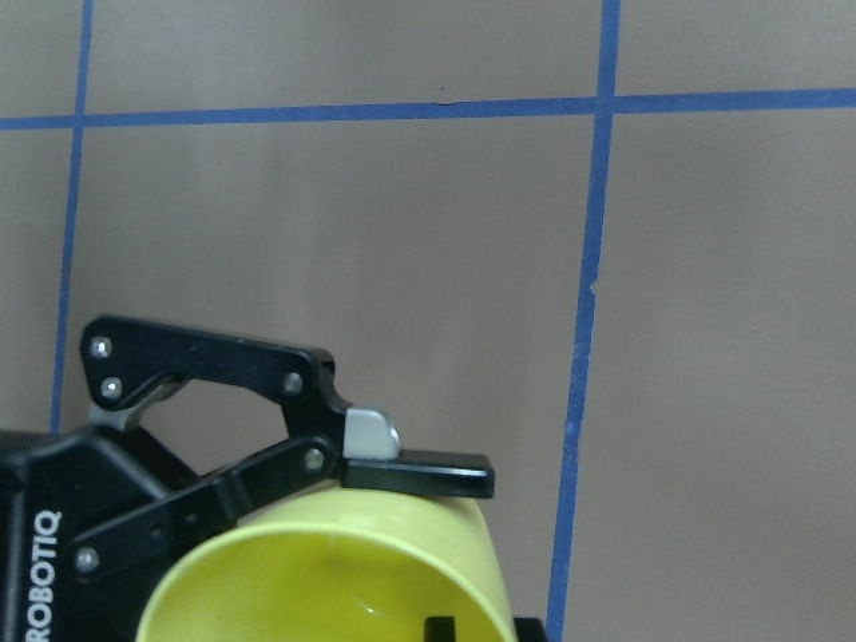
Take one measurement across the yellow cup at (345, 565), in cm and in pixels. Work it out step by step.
Real span: about 7.8 cm
Edges: (175, 565), (498, 565)
Span in the image = 498 - 175 = 323 px
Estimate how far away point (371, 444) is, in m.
0.16
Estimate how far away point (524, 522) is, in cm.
36.2
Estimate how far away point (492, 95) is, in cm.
37.2
